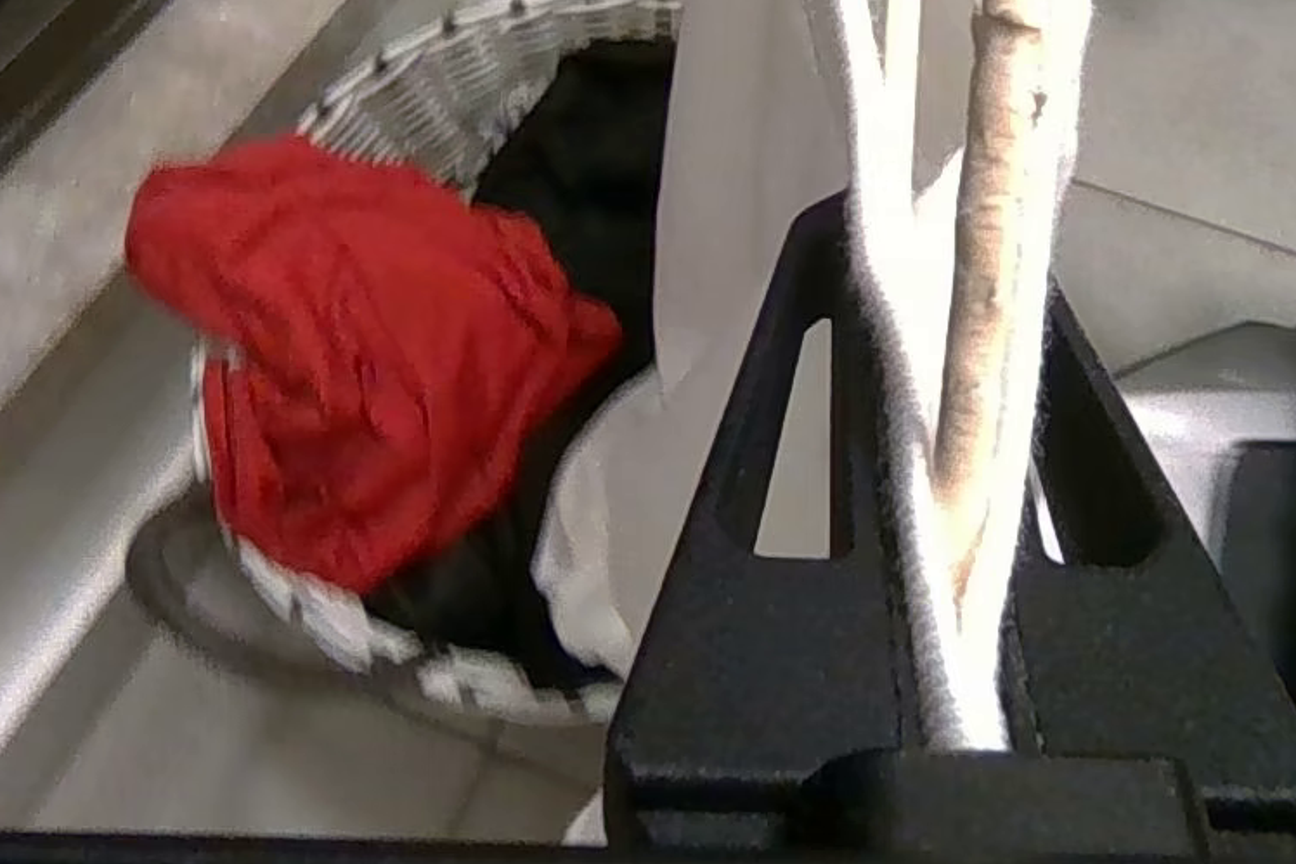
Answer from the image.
On the screen, to get to the laundry basket at 428,104, which vertical direction does the red cloth at 406,321 need to take?
up
Does the red cloth at 406,321 stay within the width that fits between gripper fingers opened to 10 centimeters?
no
Would the red cloth at 406,321 need to be nudged right or left to be horizontally centred in the image?
right
